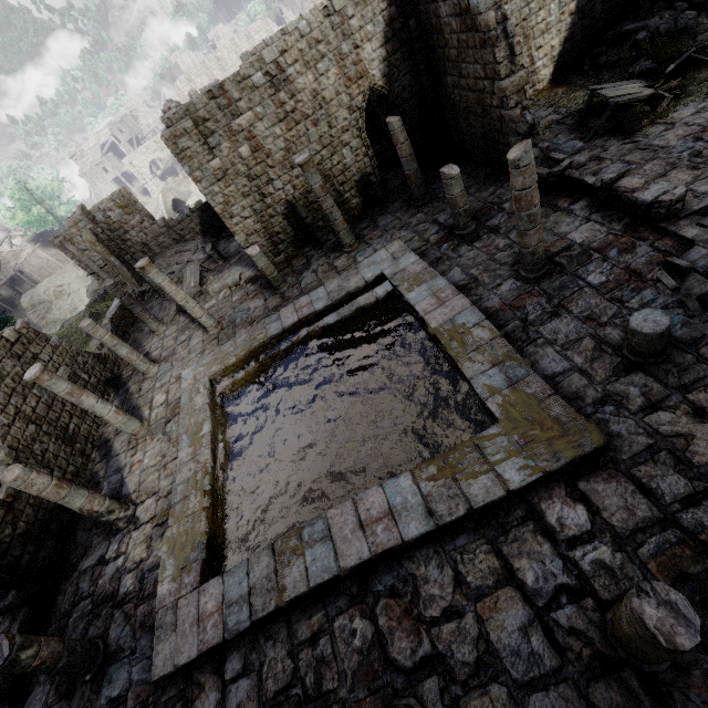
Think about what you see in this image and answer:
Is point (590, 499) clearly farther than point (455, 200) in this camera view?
No

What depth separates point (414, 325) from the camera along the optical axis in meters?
10.8

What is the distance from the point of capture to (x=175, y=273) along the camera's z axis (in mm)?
22672

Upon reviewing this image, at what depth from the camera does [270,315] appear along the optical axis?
13.8 m

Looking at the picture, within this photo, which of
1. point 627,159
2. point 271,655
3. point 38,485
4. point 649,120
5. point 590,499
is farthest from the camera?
point 649,120

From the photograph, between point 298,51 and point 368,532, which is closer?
point 368,532

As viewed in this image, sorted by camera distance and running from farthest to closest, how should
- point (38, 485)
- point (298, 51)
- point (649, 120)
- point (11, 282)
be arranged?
point (11, 282) > point (298, 51) > point (649, 120) > point (38, 485)

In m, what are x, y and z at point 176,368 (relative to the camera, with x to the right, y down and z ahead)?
(-7.59, 0.64, 15.14)

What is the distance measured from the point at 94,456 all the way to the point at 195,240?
1583 cm

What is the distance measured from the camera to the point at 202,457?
34.9 ft

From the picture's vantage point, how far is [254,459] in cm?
1040

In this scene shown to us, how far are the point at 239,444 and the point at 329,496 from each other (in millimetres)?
4090

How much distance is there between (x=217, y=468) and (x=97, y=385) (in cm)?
940

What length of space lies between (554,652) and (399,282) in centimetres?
928

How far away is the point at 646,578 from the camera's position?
508cm

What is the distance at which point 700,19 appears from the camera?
1305 cm

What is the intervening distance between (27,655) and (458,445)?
965 cm

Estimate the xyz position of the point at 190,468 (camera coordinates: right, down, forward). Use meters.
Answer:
(-4.82, 3.38, 10.46)

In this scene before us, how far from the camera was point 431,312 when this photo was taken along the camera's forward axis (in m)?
9.88

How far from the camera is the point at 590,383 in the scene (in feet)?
23.5

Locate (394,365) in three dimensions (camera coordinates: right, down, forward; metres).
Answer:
(1.15, 0.33, 10.11)

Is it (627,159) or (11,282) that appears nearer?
(627,159)

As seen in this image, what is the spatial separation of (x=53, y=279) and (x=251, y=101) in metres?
63.8
